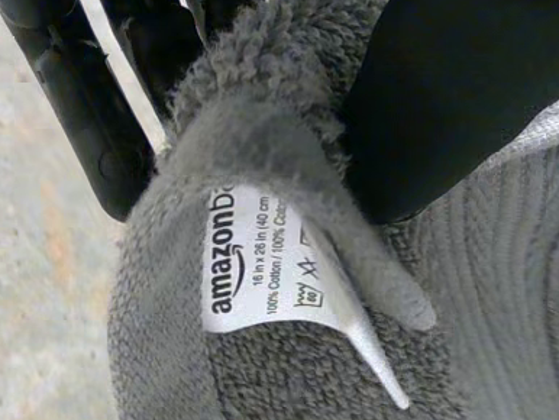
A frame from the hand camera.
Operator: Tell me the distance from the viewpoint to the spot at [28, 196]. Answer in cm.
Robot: Roughly 55.7 cm from the viewpoint.
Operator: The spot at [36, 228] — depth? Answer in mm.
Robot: 549 mm from the camera.
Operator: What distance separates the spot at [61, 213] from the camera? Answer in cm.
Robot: 55.5 cm, roughly.
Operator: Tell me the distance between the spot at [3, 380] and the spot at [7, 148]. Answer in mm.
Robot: The distance is about 221 mm.
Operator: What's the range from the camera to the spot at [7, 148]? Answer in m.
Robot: Looks like 0.566 m.
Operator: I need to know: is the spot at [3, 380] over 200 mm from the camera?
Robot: Yep.
